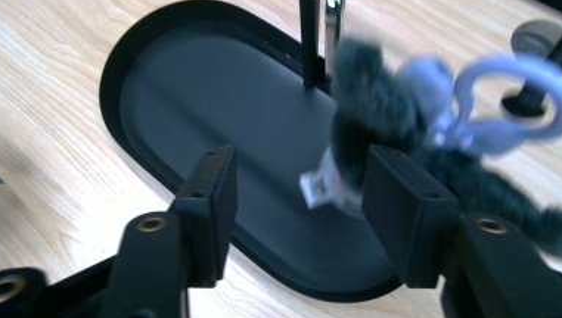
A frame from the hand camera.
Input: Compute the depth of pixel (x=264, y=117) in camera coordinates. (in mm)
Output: 274
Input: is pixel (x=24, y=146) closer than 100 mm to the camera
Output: no
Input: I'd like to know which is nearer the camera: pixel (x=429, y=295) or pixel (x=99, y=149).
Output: pixel (x=429, y=295)
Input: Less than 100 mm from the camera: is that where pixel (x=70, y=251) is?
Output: no
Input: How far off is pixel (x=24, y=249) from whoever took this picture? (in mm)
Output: 264
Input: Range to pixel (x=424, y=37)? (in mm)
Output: 285
